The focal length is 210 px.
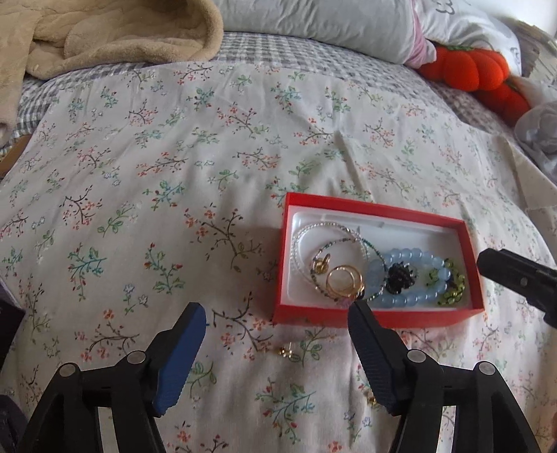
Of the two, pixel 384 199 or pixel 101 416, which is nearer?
pixel 101 416

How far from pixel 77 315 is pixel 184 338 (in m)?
0.170

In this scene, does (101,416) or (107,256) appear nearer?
(101,416)

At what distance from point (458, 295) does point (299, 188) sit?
192 millimetres

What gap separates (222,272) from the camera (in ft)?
0.699

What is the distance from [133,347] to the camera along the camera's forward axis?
164mm

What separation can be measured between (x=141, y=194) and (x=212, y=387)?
7.84 inches

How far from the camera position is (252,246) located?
9.16 inches

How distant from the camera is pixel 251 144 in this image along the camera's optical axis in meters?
0.325

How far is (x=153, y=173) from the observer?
0.260 m

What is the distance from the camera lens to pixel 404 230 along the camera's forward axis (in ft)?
0.699

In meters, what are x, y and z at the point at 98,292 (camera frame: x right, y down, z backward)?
(-0.160, 0.052, -0.181)

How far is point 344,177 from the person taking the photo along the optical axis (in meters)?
0.294

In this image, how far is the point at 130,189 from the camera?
0.793 ft

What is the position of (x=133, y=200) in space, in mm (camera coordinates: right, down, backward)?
(-152, -36, -235)

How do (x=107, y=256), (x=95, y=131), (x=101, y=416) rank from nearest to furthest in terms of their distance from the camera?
1. (x=101, y=416)
2. (x=107, y=256)
3. (x=95, y=131)

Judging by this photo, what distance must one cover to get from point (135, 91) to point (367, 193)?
15.59 inches

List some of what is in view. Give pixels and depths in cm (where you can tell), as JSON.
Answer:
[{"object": "bedspread", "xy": [173, 174], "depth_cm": 26.3}, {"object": "blue bead bracelet", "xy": [401, 300]}, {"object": "red box", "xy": [377, 315]}, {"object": "small gold earring", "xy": [285, 352], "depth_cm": 18.8}]
